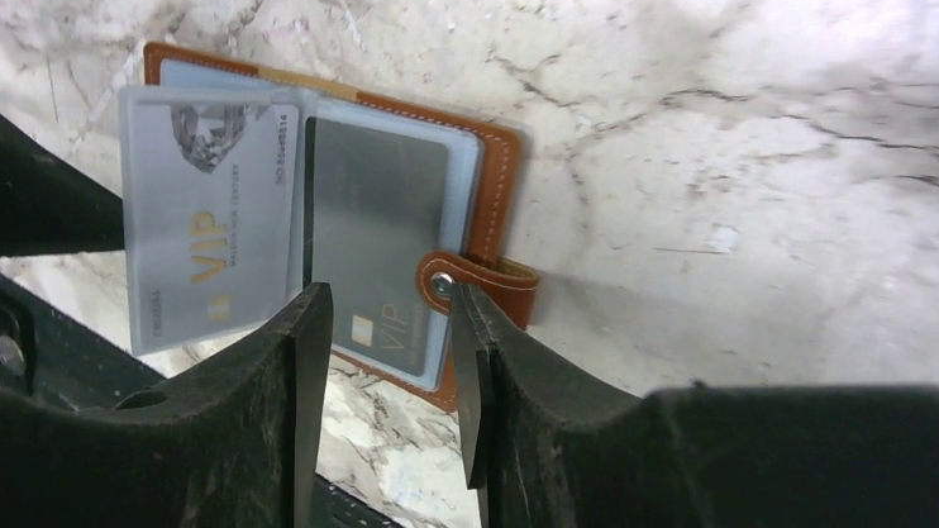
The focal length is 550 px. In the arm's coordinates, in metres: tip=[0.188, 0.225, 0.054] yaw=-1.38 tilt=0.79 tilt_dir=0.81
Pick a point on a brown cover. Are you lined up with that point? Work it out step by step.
Brown cover: at (500, 180)
Spot straight below the gripper: (444, 263)
Gap right in the picture: about 0.016 m
Gap up in the picture: about 0.028 m
Picture right, in the arm's axes = (cos(yaw), sin(yaw)) = (cos(-1.38), sin(-1.38)) = (0.190, -0.982)
Picture up, in the arm's axes = (-sin(yaw), cos(yaw)) = (0.982, 0.190)
Move = gap right * picture right + gap up * picture up = 0.016 * (0.190, -0.982) + 0.028 * (0.982, 0.190) = (0.031, -0.010) m
New position = tip + move = (0.188, 0.225) + (0.031, -0.010) = (0.219, 0.215) m
Distance to move = sqrt(0.031^2 + (-0.010)^2) = 0.033 m
Lined up (within 0.02 m)? 0.033 >= 0.02, so no
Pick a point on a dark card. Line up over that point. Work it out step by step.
Dark card: at (377, 237)
Spot straight below the gripper: (444, 263)
Gap right in the picture: about -0.027 m
Gap up in the picture: about 0.004 m
Picture right, in the arm's axes = (cos(yaw), sin(yaw)) = (cos(-1.38), sin(-1.38)) = (0.190, -0.982)
Picture up, in the arm's axes = (-sin(yaw), cos(yaw)) = (0.982, 0.190)
Move = gap right * picture right + gap up * picture up = -0.027 * (0.190, -0.982) + 0.004 * (0.982, 0.190) = (-0.001, 0.027) m
New position = tip + move = (0.188, 0.225) + (-0.001, 0.027) = (0.187, 0.252) m
Distance to move = sqrt((-0.001)^2 + 0.027^2) = 0.027 m
Lined up already (within 0.02 m)? 0.027 >= 0.02, so no
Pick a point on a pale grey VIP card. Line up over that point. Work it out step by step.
Pale grey VIP card: at (206, 224)
Spot straight below the gripper: (444, 263)
Gap right in the picture: about -0.074 m
Gap up in the picture: about 0.010 m
Picture right, in the arm's axes = (cos(yaw), sin(yaw)) = (cos(-1.38), sin(-1.38)) = (0.190, -0.982)
Picture up, in the arm's axes = (-sin(yaw), cos(yaw)) = (0.982, 0.190)
Move = gap right * picture right + gap up * picture up = -0.074 * (0.190, -0.982) + 0.010 * (0.982, 0.190) = (-0.004, 0.075) m
New position = tip + move = (0.188, 0.225) + (-0.004, 0.075) = (0.184, 0.300) m
Distance to move = sqrt((-0.004)^2 + 0.075^2) = 0.075 m
Lined up already (within 0.02 m)? 0.075 >= 0.02, so no
